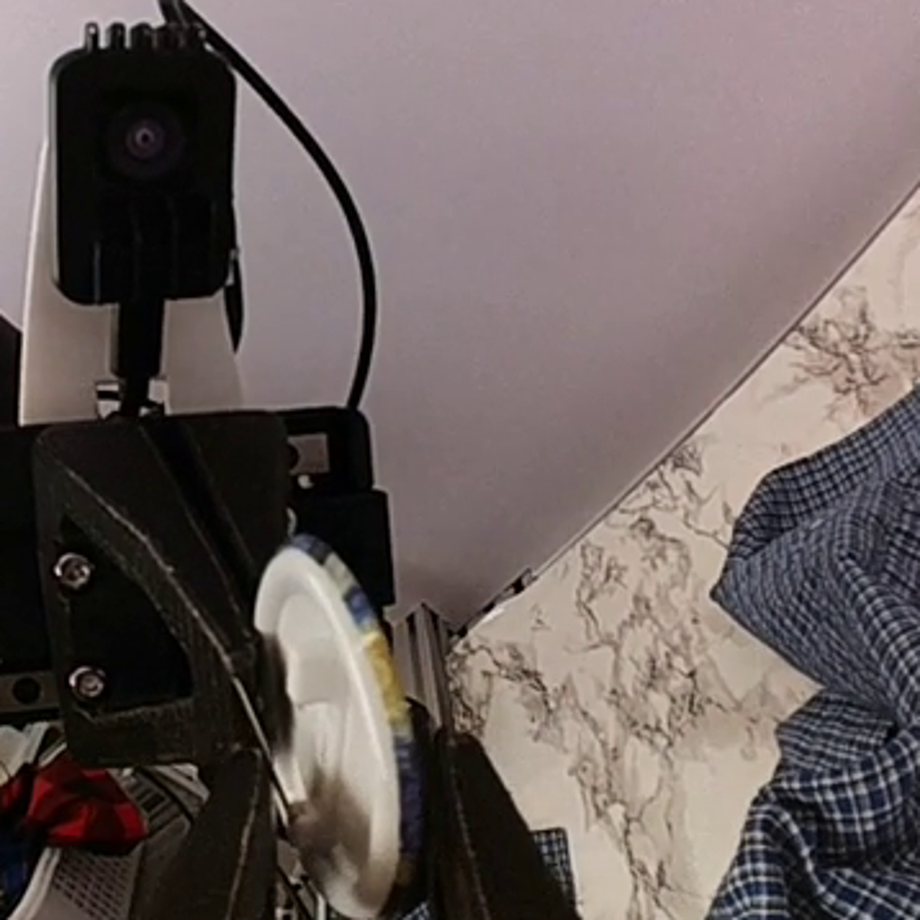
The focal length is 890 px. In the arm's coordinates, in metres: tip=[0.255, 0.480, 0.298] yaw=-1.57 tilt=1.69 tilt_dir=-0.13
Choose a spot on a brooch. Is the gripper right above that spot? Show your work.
Brooch: pixel (332, 715)
Where the gripper would land: (340, 784)
Offset right in the picture ≈ 0.011 m
Offset up in the picture ≈ -0.007 m, ignoring height (the point only appears above the landing spot because of the viewpoint)
Picture right, in the arm's axes = (cos(yaw), sin(yaw)) = (cos(-1.57), sin(-1.57)) = (0.001, -1.000)
Picture up, in the arm's axes = (-sin(yaw), cos(yaw)) = (1.000, 0.001)
Move = offset right × picture right + offset up × picture up = 0.011 × (0.001, -1.000) + (-0.007) × (1.000, 0.001) = (-0.007, -0.011) m
Goal = tip + move = (0.255, 0.480) + (-0.007, -0.011) = (0.248, 0.469) m
Distance to move = √((-0.007)² + (-0.011)²) = 0.013 m
Lined up (within 0.02 m)? 0.013 < 0.02, so yes
